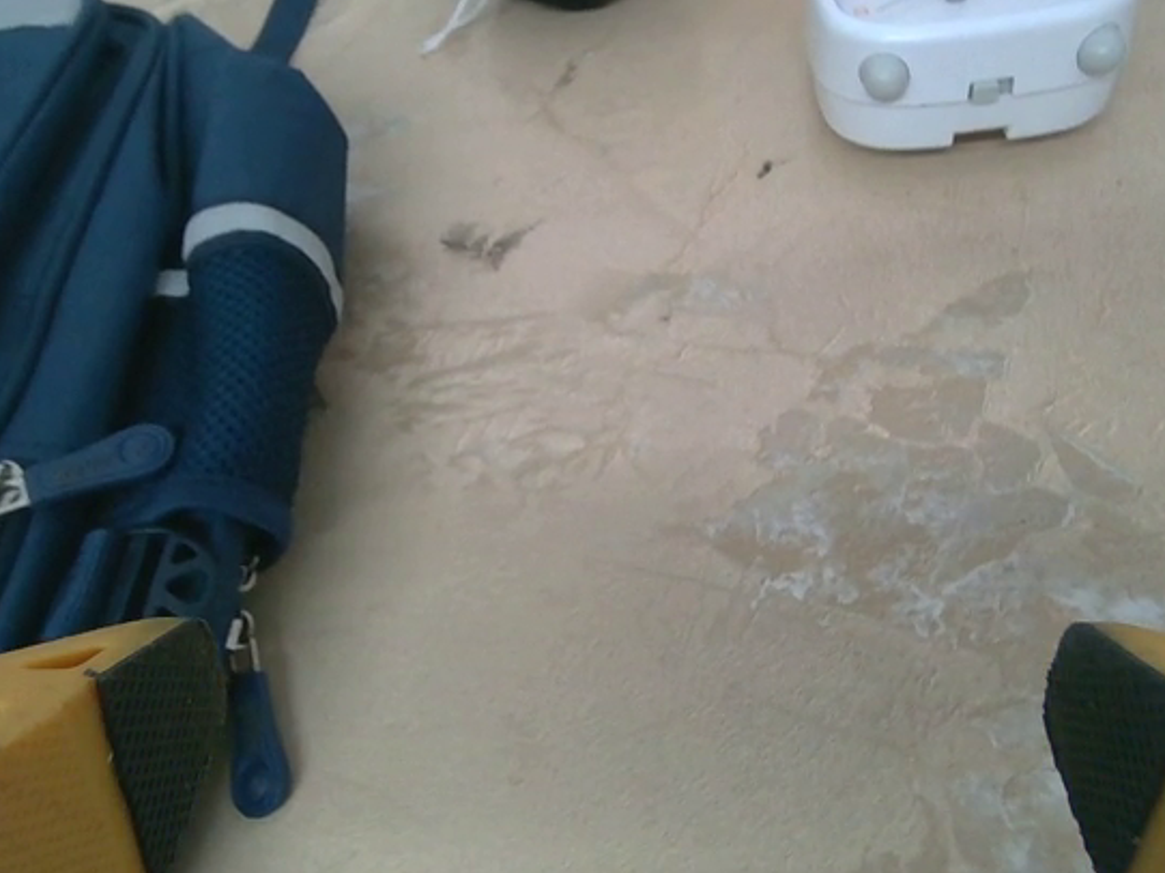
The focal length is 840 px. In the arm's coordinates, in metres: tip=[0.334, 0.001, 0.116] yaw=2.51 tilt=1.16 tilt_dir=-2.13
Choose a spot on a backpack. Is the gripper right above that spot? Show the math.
Backpack: at (145, 173)
Where the gripper would land: (730, 841)
Error right in the picture ≈ -0.147 m
Error up in the picture ≈ 0.162 m
Picture right, in the arm's axes = (cos(yaw), sin(yaw)) = (cos(2.51), sin(2.51)) = (-0.807, 0.590)
Picture up, in the arm's axes = (-sin(yaw), cos(yaw)) = (-0.590, -0.807)
Move = error right × picture right + error up × picture up = -0.147 × (-0.807, 0.590) + 0.162 × (-0.590, -0.807) = (0.023, -0.217) m
Goal = tip + move = (0.334, 0.001) + (0.023, -0.217) = (0.357, -0.216) m
Distance to move = √(0.023² + (-0.217)²) = 0.218 m
Lined up (within 0.02 m)? 0.218 ≥ 0.02, so no
